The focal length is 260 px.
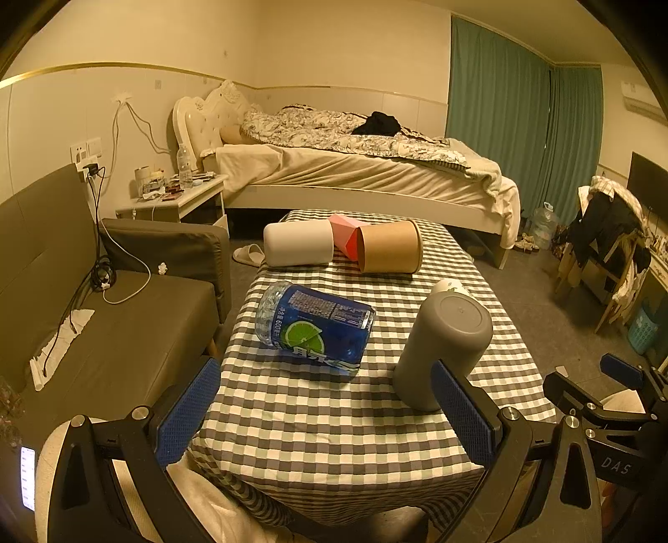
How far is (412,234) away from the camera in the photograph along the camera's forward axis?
0.357 meters

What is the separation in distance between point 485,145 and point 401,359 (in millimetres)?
3285

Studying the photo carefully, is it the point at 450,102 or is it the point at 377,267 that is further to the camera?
the point at 450,102

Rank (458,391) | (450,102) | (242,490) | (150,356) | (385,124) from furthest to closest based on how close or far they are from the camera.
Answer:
(450,102)
(385,124)
(150,356)
(242,490)
(458,391)

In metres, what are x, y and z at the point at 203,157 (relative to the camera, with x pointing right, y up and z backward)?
(-0.711, 0.754, -1.249)

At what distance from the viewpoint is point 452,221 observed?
4.345ft

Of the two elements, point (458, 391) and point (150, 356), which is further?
point (150, 356)

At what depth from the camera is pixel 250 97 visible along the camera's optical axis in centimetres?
205.8

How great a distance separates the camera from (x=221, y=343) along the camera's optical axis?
91.2 centimetres

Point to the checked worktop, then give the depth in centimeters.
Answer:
[334,417], 21.0 centimeters

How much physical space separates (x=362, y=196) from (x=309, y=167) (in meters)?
0.322

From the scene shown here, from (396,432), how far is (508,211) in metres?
1.585

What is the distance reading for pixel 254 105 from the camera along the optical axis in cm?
207.8

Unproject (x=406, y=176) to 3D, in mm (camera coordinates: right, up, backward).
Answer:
(437, 586, -1244)

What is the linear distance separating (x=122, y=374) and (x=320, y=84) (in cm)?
288.9

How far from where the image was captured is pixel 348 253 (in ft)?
1.355

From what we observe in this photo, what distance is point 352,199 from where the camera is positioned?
1307 millimetres

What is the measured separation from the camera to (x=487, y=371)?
9.80 inches
